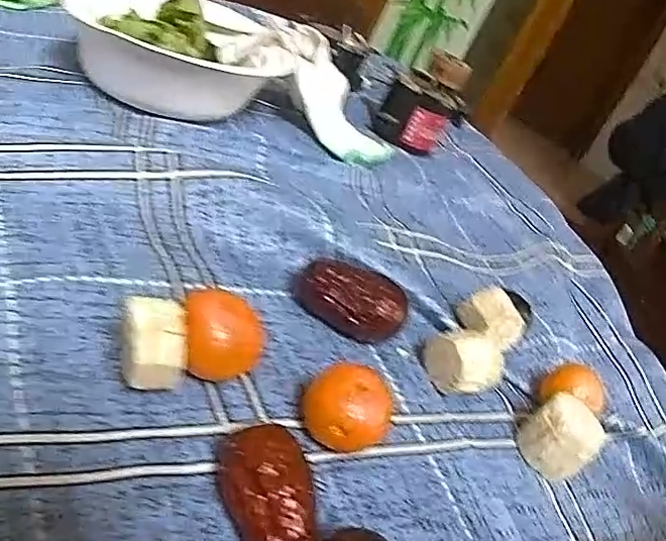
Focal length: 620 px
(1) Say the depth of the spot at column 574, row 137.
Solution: 459.7 cm.
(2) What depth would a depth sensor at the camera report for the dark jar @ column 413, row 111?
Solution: 50.5 cm.
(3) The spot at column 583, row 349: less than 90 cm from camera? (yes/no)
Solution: Yes.
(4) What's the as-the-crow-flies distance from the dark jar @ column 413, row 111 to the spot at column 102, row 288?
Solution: 34.7 cm.
